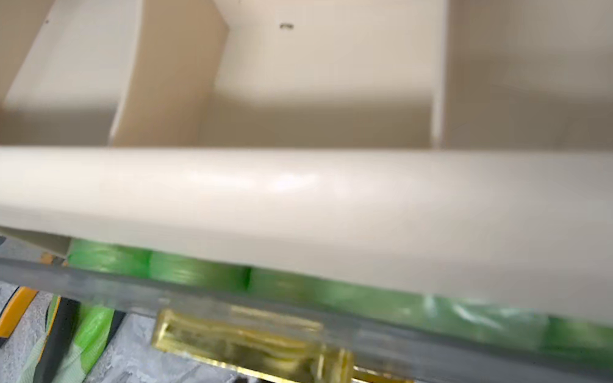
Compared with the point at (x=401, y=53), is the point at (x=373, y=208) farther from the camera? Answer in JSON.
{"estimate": false}

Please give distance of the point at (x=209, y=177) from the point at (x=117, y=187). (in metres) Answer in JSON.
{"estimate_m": 0.02}

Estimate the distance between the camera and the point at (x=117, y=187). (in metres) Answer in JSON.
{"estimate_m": 0.07}

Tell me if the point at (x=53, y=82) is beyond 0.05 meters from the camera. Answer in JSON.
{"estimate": true}

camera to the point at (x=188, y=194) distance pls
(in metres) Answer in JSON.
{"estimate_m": 0.06}

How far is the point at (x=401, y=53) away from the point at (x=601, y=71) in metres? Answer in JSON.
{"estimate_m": 0.03}

